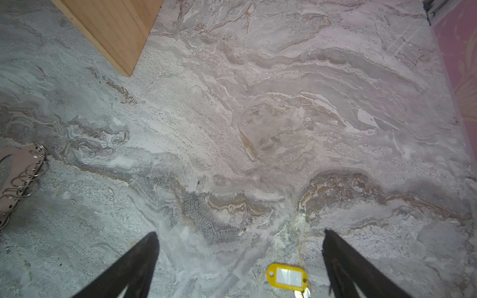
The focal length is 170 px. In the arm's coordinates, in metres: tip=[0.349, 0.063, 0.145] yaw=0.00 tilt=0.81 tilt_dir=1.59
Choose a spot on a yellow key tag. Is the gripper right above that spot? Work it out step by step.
Yellow key tag: pixel (289, 277)
Going straight down, the gripper lands at: (240, 223)
Offset right in the image ~ 0.058 m
Offset up in the image ~ -0.056 m
Image right, in the arm's axes = (cos(yaw), sin(yaw)) = (cos(0.00), sin(0.00)) = (1.000, 0.000)
Image up, in the arm's axes = (-sin(yaw), cos(yaw)) = (0.000, 1.000)
Move = offset right * image right + offset up * image up = 0.058 * (1.000, 0.000) + (-0.056) * (0.000, 1.000) = (0.058, -0.056) m
Target = tip + move = (0.349, 0.063) + (0.058, -0.056) = (0.407, 0.007) m
Length of the move = sqrt(0.058**2 + (-0.056)**2) = 0.081 m
Lined up (within 0.02 m)? 0.081 >= 0.02, so no
